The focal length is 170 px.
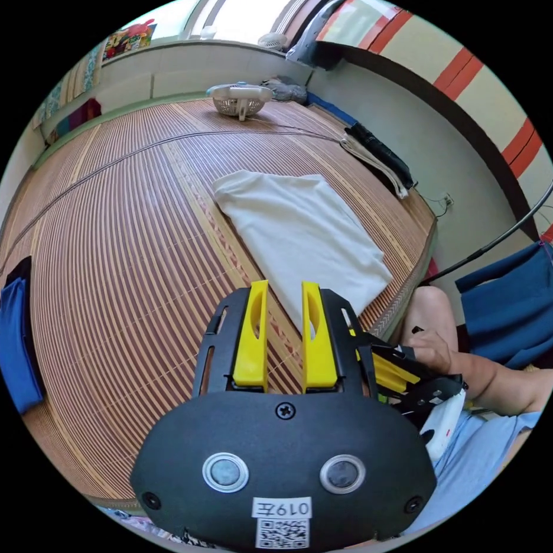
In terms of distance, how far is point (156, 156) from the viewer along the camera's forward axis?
0.514 m

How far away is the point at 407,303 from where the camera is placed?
690mm

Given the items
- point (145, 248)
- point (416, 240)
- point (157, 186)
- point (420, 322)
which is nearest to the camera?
point (145, 248)

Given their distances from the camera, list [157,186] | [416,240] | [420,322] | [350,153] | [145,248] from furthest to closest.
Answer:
[350,153] → [416,240] → [420,322] → [157,186] → [145,248]

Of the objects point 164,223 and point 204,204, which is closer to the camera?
point 164,223

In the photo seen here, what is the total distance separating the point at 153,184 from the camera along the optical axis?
1.479ft

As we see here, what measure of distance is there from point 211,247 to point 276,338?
28.3 centimetres

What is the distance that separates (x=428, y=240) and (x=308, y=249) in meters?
1.301

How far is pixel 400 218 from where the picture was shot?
928mm

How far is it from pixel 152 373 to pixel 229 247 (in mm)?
352

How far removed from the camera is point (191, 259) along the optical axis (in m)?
0.379

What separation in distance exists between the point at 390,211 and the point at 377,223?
30.0 cm

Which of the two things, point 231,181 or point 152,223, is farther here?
point 231,181

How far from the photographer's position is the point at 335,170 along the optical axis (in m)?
0.862

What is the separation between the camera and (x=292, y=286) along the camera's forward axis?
1.509 ft

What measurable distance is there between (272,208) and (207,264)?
0.281m

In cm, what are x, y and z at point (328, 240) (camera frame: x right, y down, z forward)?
(18.7, -13.2, 57.4)

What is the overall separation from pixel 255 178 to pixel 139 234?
1.329 ft

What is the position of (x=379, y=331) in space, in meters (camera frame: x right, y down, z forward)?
(0.371, 0.195, 0.513)

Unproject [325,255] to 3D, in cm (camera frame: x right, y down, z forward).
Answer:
(16.3, -7.1, 54.2)

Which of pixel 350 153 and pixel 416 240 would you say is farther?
pixel 350 153

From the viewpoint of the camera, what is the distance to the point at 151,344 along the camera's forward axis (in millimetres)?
275

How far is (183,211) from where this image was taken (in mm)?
435
